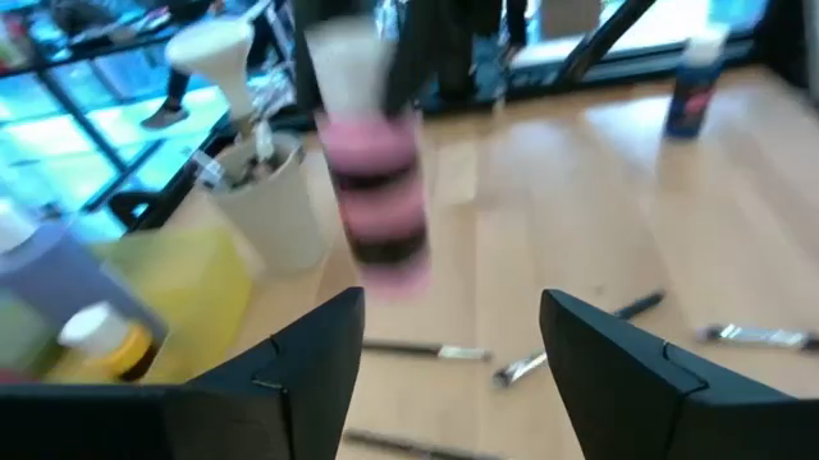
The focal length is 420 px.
<question>What is the bottle at (x=374, y=192)'s position relative to the fingertips, in the tool frame? Round it.</question>
<answer>2 cm left, 2 cm up, 4 cm forward</answer>
